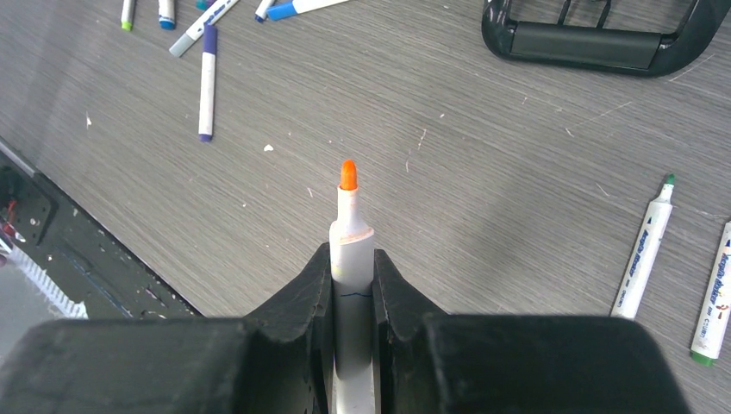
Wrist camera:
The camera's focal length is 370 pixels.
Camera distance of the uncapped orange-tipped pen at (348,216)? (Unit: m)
0.102 m
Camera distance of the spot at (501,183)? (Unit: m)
0.290 m
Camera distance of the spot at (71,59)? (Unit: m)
0.486 m
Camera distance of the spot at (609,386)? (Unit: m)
0.030 m
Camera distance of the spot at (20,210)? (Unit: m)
0.505 m
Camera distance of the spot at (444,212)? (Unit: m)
0.306 m
